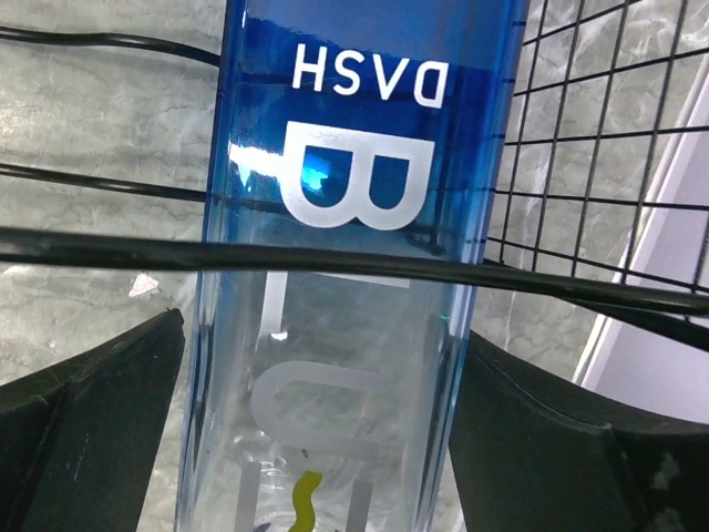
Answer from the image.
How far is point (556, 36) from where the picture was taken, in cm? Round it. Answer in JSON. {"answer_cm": 19}
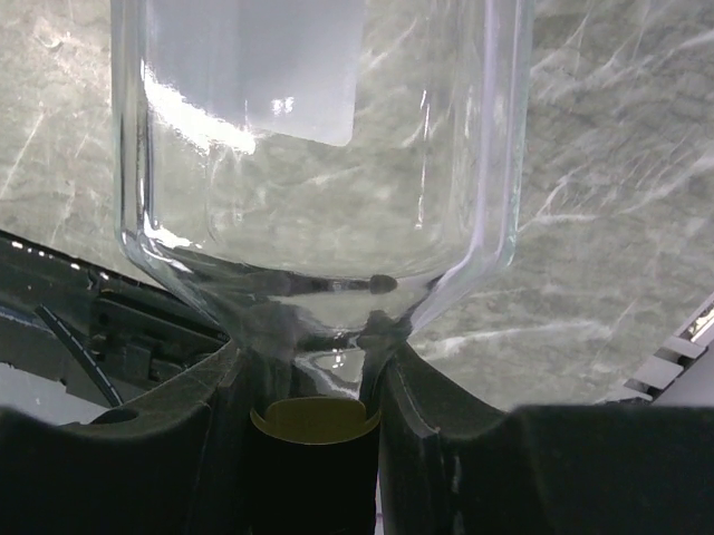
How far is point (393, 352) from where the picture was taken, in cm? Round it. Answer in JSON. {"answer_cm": 11}
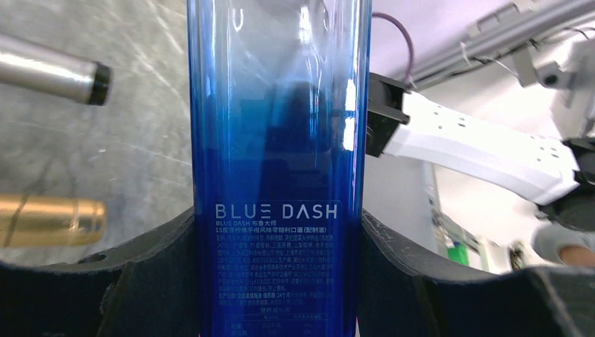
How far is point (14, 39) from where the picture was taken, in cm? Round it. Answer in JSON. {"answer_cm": 16}
